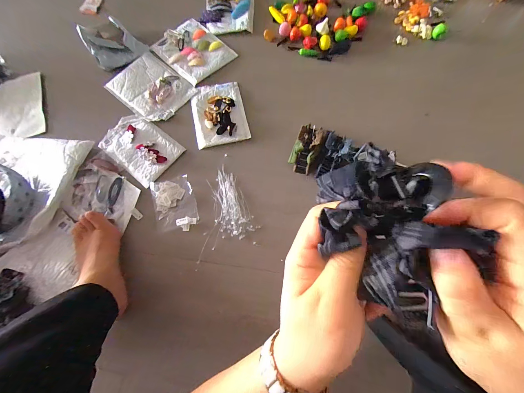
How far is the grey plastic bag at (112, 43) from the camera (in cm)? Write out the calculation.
Edge pixels: (77, 24), (111, 71)
Actual size: about 15.4 cm
Size in the image = sqrt((111 - 77)^2 + (71 - 24)^2) = 58 px
Focal length: about 230 px
Distance = focal length * actual size / size in the image = 230 * 15.4 / 58 = 61.1 cm
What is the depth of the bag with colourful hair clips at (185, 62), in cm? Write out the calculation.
Edge pixels: (168, 29), (216, 71)
Actual size: about 17.2 cm
Size in the image = sqrt((216 - 168)^2 + (71 - 29)^2) = 64 px
Distance = focal length * actual size / size in the image = 230 * 17.2 / 64 = 61.8 cm
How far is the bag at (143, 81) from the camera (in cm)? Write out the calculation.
Edge pixels: (124, 68), (175, 113)
Actual size: about 17.5 cm
Size in the image = sqrt((175 - 124)^2 + (113 - 68)^2) = 68 px
Distance = focal length * actual size / size in the image = 230 * 17.5 / 68 = 59.2 cm
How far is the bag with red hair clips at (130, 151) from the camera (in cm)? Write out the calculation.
Edge pixels: (116, 125), (166, 169)
Actual size: about 15.6 cm
Size in the image = sqrt((166 - 116)^2 + (169 - 125)^2) = 67 px
Distance = focal length * actual size / size in the image = 230 * 15.6 / 67 = 53.6 cm
